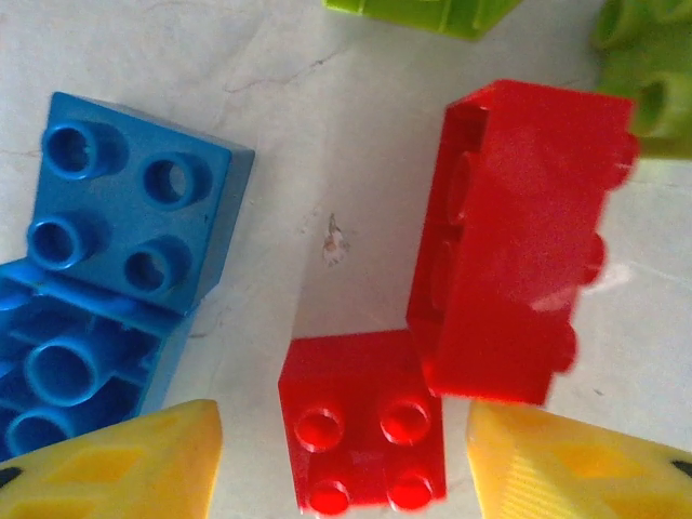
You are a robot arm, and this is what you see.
From this vantage point, how far off is the small red brick at (362, 422) (millimetres)? Number only. 80
Which would the camera see as farther away: pixel (314, 92) or the larger red brick at (519, 238)? pixel (314, 92)
Quick one: depth of pixel (18, 198) (millimetres)? Number only. 93
Could you tell me how far apart the larger red brick at (519, 238) and the small red brick at (362, 422) really are (millimetres)? Number only. 44
Along the viewing direction, how far away is pixel (629, 173) (millimetres)? Number only. 63
